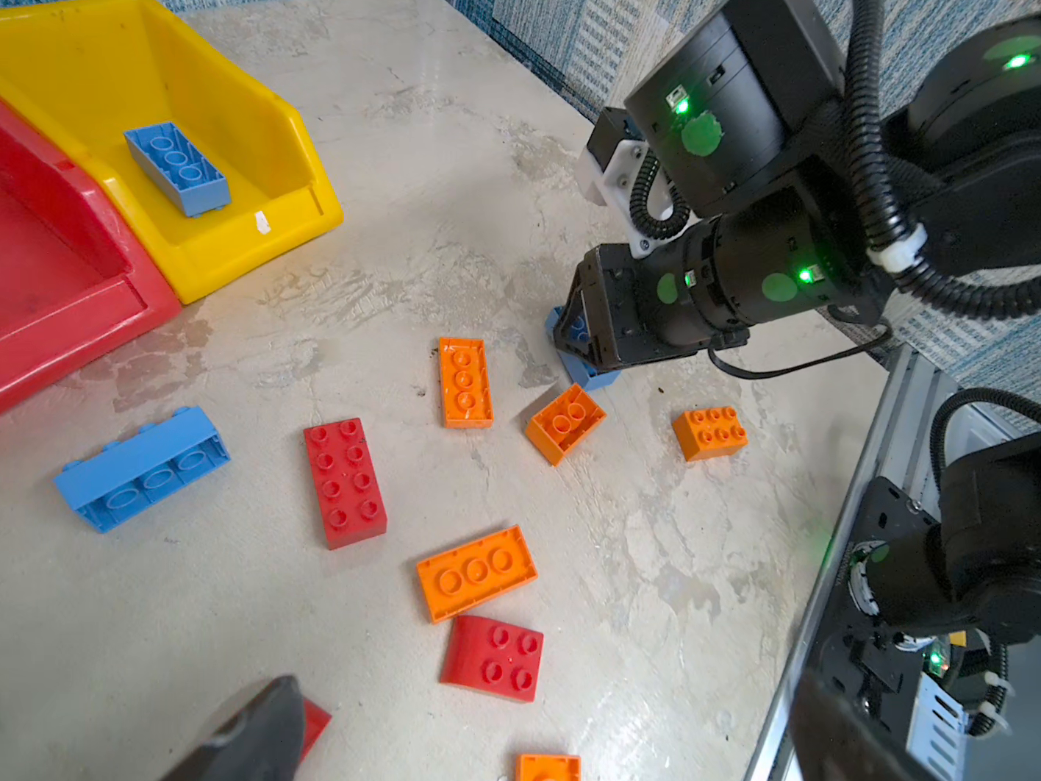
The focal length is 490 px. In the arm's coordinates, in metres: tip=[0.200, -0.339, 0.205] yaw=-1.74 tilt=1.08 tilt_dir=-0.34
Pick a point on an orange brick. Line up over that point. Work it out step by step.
Orange brick: pixel (482, 569)
Going straight down, the gripper lands at: (437, 735)
Offset right in the image ~ 0.015 m
Offset up in the image ~ 0.077 m
Image right, in the arm's axes = (cos(yaw), sin(yaw)) = (cos(-1.74), sin(-1.74)) = (-0.168, -0.986)
Image up, in the arm's axes = (-sin(yaw), cos(yaw)) = (0.986, -0.168)
Move = offset right * image right + offset up * image up = 0.015 * (-0.168, -0.986) + 0.077 * (0.986, -0.168) = (0.073, -0.028) m
New position = tip + move = (0.200, -0.339) + (0.073, -0.028) = (0.273, -0.367) m
Length of the move = sqrt(0.073**2 + (-0.028)**2) = 0.078 m
Lined up before the move (within 0.02 m)? 0.078 >= 0.02, so no
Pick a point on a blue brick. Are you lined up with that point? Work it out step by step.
Blue brick: pixel (110, 487)
Going straight down, the gripper lands at: (437, 735)
Offset right in the image ~ -0.163 m
Offset up in the image ~ 0.089 m
Image right, in the arm's axes = (cos(yaw), sin(yaw)) = (cos(-1.74), sin(-1.74)) = (-0.168, -0.986)
Image up, in the arm's axes = (-sin(yaw), cos(yaw)) = (0.986, -0.168)
Move = offset right * image right + offset up * image up = -0.163 * (-0.168, -0.986) + 0.089 * (0.986, -0.168) = (0.115, 0.146) m
New position = tip + move = (0.200, -0.339) + (0.115, 0.146) = (0.315, -0.193) m
Length of the move = sqrt(0.115**2 + 0.146**2) = 0.186 m
Lined up (within 0.02 m)? 0.186 >= 0.02, so no
